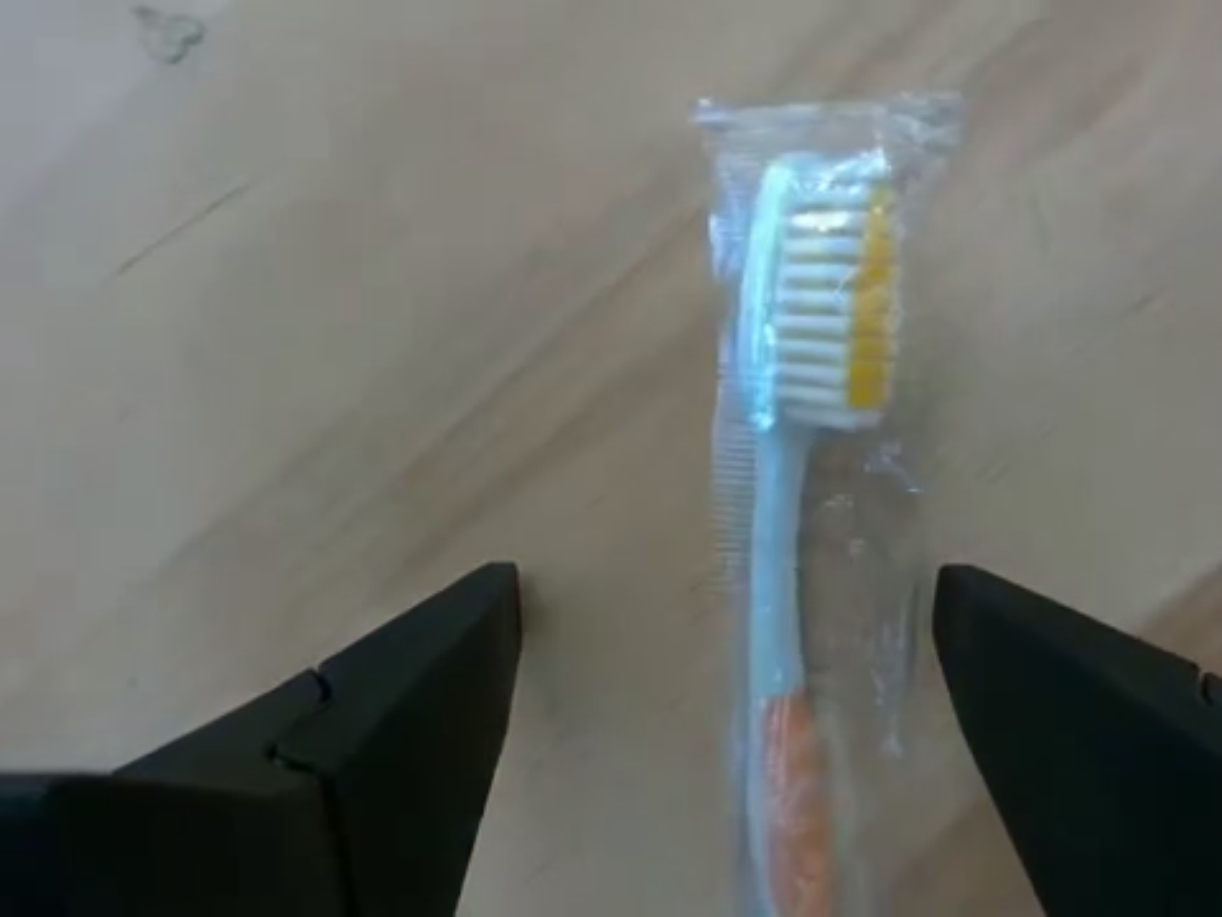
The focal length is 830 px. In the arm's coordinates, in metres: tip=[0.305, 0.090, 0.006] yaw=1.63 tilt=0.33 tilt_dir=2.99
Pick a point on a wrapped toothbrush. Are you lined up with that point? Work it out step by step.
Wrapped toothbrush: pixel (798, 434)
Going straight down, the gripper lands at: (725, 605)
Offset right in the picture ≈ 0.008 m
Offset up in the picture ≈ 0.024 m
Picture right, in the arm's axes = (cos(yaw), sin(yaw)) = (cos(1.63), sin(1.63)) = (-0.059, 0.998)
Picture up, in the arm's axes = (-sin(yaw), cos(yaw)) = (-0.998, -0.059)
Move = offset right * picture right + offset up * picture up = 0.008 * (-0.059, 0.998) + 0.024 * (-0.998, -0.059) = (-0.024, 0.007) m
New position = tip + move = (0.305, 0.090) + (-0.024, 0.007) = (0.281, 0.097) m
Distance to move = sqrt((-0.024)^2 + 0.007^2) = 0.025 m
Lined up (within 0.02 m)? 0.025 >= 0.02, so no
